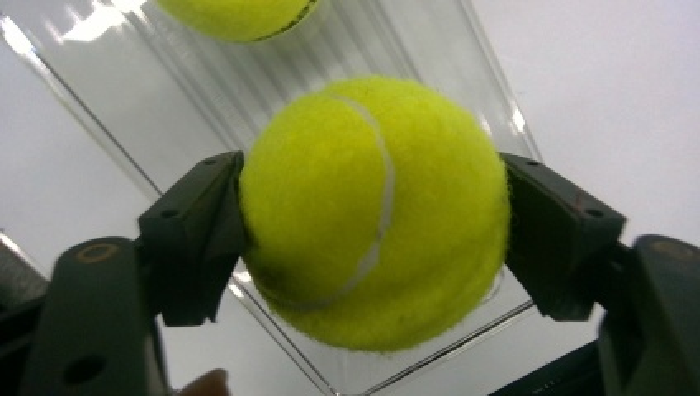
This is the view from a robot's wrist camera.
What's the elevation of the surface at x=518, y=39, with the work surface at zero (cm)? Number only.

0.0

